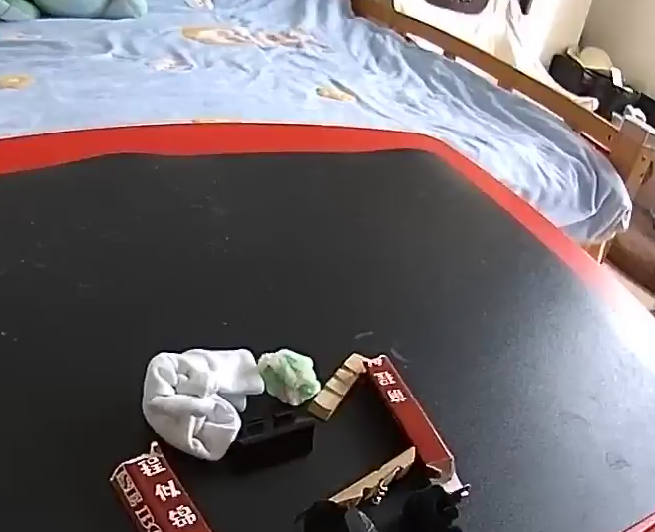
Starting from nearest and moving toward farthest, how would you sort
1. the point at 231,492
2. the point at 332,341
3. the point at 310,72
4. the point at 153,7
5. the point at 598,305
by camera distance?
1. the point at 231,492
2. the point at 332,341
3. the point at 598,305
4. the point at 310,72
5. the point at 153,7

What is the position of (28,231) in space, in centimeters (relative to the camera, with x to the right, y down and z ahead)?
(-20.5, -3.2, 39.4)

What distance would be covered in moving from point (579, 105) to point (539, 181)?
1.069 ft

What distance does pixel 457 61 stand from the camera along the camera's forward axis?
141.1 cm

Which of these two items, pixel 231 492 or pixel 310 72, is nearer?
pixel 231 492

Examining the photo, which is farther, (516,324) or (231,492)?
(516,324)

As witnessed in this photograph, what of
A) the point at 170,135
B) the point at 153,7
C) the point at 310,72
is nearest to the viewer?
the point at 170,135

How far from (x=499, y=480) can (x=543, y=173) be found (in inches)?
29.72

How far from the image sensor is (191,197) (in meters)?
0.476

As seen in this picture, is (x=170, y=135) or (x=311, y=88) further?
(x=311, y=88)

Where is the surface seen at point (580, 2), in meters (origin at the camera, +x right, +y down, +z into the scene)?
(0.982, -1.051, 2.068)

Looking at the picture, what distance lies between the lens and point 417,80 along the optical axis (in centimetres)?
128.6

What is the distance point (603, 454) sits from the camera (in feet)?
1.133

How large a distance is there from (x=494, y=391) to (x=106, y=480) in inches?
9.32

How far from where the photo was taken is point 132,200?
0.454 meters

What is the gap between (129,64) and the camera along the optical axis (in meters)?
0.979

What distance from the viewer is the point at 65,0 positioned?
3.973ft

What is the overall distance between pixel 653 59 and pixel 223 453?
94.85 inches

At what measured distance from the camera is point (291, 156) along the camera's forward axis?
1.925 ft

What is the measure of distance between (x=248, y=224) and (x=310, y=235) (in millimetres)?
47

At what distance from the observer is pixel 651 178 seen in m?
2.157

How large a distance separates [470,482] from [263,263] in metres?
0.202

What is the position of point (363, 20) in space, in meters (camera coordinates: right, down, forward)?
(0.120, -0.686, 1.613)
